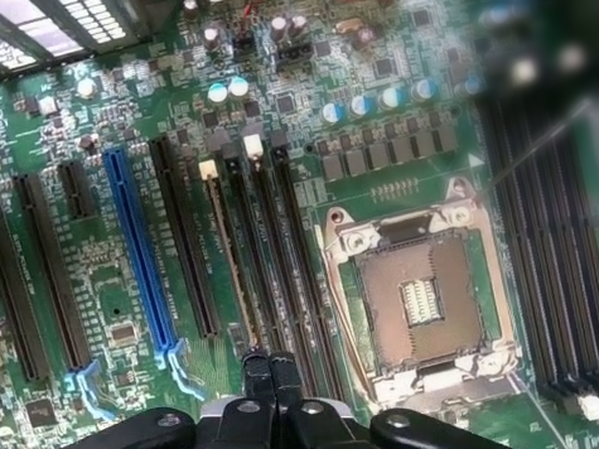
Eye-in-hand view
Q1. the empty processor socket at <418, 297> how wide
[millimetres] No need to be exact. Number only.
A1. 75

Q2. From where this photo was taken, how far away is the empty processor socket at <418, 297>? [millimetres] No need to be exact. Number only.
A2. 224

